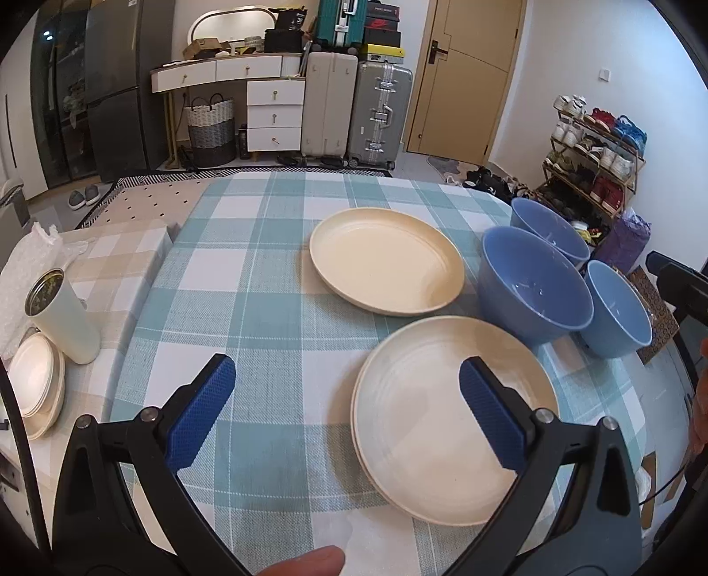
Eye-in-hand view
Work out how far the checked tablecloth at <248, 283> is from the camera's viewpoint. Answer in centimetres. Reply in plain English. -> I'd estimate 32.2 cm.
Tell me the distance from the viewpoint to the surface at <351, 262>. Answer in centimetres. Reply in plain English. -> Its depth is about 37.3 cm.
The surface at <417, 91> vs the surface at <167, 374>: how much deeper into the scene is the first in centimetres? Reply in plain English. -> 174.0 cm, approximately.
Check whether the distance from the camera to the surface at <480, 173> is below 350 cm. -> yes
